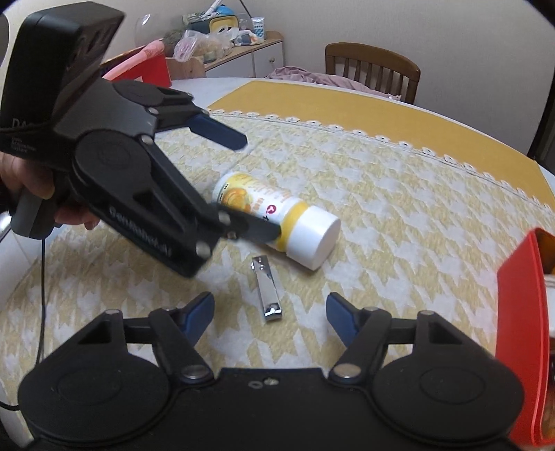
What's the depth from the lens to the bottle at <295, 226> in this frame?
18.3 cm
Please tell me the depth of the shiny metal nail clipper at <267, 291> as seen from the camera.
19.0 cm
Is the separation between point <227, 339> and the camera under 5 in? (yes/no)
No
